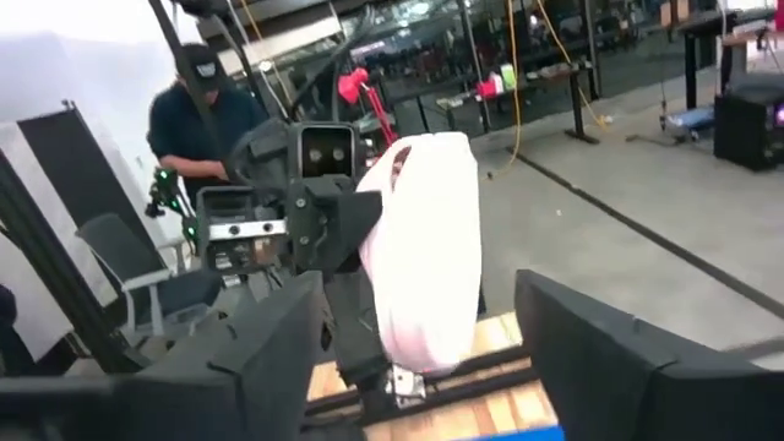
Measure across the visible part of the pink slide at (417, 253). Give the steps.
Real size: about 6.5 cm
Edges: (362, 256), (480, 250)
Size in the image = sqrt((480 - 362)^2 + (256 - 250)^2) = 118 px
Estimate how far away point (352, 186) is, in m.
0.259
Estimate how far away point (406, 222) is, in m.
0.197
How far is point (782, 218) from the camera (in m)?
2.217
